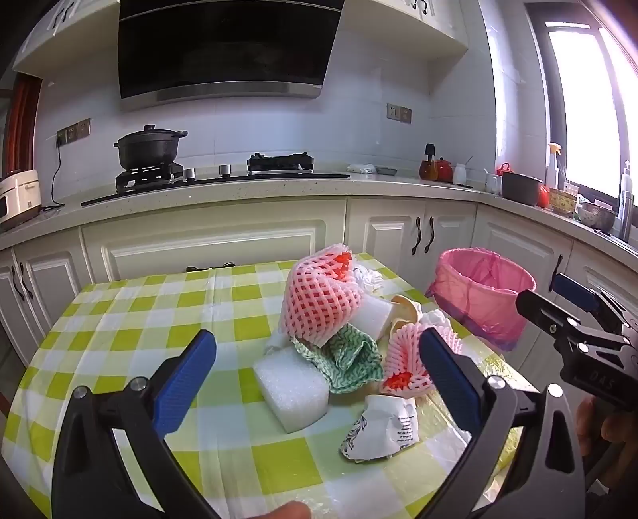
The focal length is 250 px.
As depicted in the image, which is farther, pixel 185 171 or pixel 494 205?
pixel 494 205

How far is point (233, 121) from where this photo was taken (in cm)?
93.6

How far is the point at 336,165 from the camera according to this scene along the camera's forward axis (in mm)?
1179

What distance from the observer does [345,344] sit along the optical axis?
266 mm

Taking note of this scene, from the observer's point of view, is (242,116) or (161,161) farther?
(242,116)

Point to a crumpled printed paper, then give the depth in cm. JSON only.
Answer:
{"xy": [384, 429], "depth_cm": 17.6}

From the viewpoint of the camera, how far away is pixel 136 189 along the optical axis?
540 millimetres

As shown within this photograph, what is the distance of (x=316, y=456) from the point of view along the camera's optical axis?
0.612ft

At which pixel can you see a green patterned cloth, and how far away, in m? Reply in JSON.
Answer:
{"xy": [350, 359], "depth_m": 0.243}

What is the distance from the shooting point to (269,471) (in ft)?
0.547

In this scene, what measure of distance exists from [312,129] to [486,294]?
104.7 cm

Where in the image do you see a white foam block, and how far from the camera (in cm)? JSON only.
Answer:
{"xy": [291, 385], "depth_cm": 20.2}

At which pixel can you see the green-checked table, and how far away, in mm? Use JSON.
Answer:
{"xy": [132, 319], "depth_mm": 354}

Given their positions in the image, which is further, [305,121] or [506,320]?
[305,121]

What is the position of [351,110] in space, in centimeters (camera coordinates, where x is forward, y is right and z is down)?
(108.6, 17.5, -78.0)

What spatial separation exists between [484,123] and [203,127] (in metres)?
1.342

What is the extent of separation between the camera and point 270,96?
3.061 ft

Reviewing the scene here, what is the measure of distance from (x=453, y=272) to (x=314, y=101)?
1.033 metres

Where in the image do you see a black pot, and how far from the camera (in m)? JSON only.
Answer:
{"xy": [149, 145], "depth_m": 0.572}

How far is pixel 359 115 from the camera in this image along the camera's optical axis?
1.109m

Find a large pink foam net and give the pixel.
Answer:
(319, 299)

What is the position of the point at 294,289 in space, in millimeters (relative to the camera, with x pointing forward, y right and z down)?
(232, -23, 25)

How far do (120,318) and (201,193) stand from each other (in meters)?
0.320
